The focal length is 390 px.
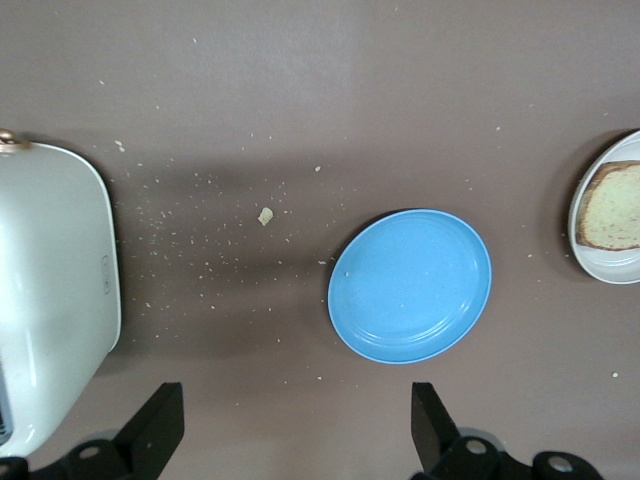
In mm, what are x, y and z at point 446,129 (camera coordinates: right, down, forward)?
(134, -125, 419)

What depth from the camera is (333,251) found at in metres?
0.445

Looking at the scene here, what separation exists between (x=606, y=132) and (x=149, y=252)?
1.764ft

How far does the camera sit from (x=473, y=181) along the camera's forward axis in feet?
1.456

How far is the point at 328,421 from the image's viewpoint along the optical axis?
1.724ft

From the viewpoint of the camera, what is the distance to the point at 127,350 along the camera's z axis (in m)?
0.446

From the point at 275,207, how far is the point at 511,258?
302 millimetres

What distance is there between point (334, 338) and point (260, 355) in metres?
0.093

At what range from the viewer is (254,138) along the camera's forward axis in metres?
0.391

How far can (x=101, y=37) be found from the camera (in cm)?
34.3

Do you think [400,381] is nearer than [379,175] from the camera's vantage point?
No

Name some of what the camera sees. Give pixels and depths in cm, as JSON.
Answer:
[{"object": "blue plate", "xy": [409, 285], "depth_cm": 47.0}, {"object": "toaster", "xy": [49, 300], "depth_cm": 27.4}]

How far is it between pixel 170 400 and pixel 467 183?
0.398 metres

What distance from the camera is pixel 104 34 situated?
1.124 ft

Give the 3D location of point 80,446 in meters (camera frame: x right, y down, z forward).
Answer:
(-0.066, 0.055, 0.104)

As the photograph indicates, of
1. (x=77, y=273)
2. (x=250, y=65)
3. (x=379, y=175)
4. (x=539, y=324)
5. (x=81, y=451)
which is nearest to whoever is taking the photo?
(x=81, y=451)

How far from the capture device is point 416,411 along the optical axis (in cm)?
14.2

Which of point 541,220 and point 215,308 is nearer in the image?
point 215,308
